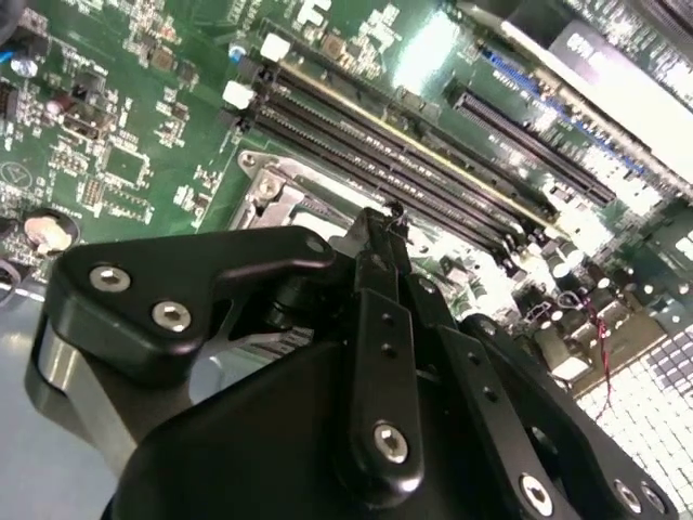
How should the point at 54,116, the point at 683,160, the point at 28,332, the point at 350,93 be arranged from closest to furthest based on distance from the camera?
the point at 683,160, the point at 350,93, the point at 54,116, the point at 28,332

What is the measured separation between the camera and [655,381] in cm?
20.4

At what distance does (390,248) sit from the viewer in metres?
0.137

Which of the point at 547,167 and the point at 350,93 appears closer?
the point at 350,93

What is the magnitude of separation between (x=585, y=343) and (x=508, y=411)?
18.9 centimetres

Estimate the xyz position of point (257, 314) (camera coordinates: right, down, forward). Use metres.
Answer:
(-0.022, 0.014, 0.106)

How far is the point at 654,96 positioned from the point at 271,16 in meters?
0.122

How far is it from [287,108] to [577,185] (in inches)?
5.01

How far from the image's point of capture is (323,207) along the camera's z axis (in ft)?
0.640

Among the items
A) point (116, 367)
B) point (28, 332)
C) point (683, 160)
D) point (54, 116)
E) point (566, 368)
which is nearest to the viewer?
point (116, 367)

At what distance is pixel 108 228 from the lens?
0.203 m

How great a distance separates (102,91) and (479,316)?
6.37 inches

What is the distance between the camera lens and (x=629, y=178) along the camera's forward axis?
19.4 cm

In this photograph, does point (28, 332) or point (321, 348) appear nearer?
point (321, 348)

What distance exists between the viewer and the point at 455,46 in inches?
6.26

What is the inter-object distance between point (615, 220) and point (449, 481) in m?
0.189

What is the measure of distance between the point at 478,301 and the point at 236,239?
0.554ft

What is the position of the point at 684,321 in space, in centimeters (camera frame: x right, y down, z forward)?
(16.3, 3.0, 20.4)

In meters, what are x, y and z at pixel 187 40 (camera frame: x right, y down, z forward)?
(-0.058, -0.079, 0.155)

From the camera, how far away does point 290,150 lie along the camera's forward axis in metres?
0.182

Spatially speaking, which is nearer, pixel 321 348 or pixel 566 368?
pixel 321 348

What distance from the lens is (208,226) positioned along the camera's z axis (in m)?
0.204

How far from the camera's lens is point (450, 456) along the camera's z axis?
0.245 ft
